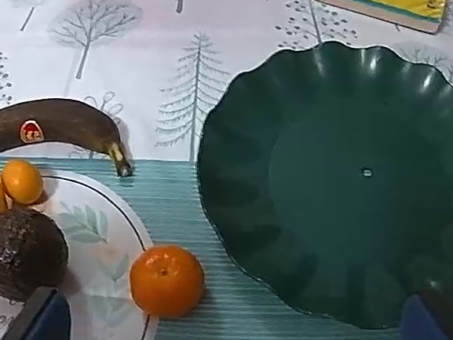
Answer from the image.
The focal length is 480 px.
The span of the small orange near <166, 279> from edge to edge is 2 inches.
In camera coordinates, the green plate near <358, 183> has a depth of 13 inches.
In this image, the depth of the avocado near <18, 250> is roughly 10 inches.
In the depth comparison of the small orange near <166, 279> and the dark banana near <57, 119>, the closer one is the small orange.
